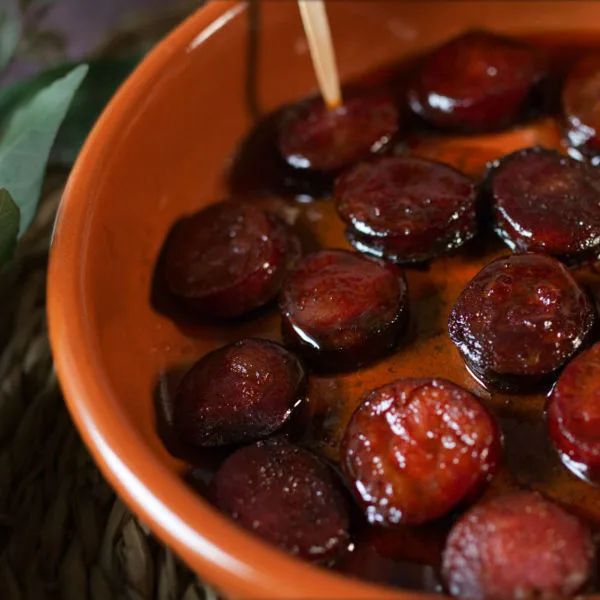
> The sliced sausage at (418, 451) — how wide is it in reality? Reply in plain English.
About 3.0 centimetres.
